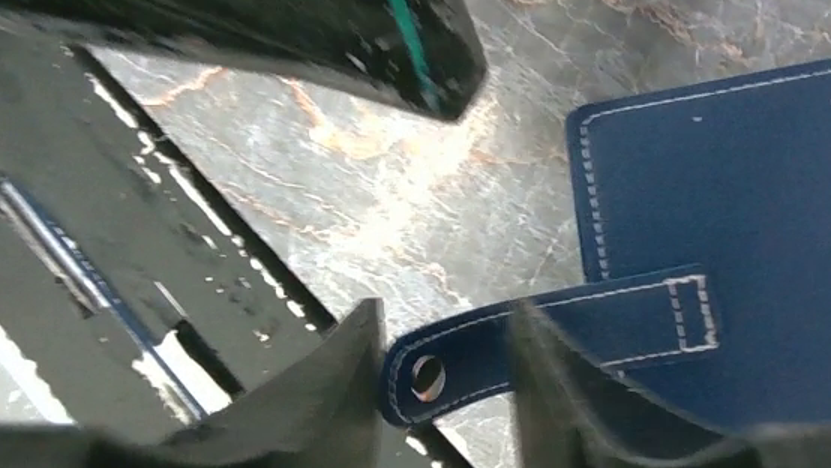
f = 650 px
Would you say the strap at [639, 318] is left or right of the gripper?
Right
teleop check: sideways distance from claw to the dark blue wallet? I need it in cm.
Right 7.1 cm
